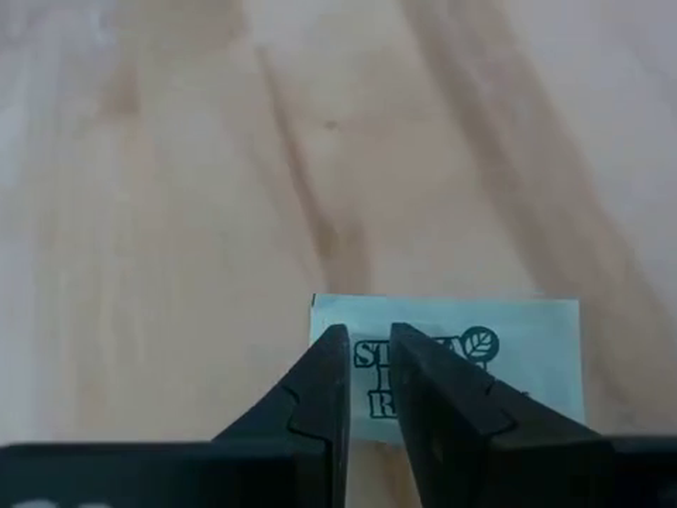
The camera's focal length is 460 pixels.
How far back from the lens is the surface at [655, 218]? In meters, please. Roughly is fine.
Approximately 0.10 meters.
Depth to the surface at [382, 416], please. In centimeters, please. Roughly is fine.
Approximately 10 centimeters.
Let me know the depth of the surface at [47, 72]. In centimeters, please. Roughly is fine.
Approximately 16 centimeters.
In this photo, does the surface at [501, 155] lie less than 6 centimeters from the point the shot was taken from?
No.
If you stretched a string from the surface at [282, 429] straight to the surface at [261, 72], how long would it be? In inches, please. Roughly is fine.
Approximately 4 inches.
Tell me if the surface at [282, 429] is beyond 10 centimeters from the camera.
No.
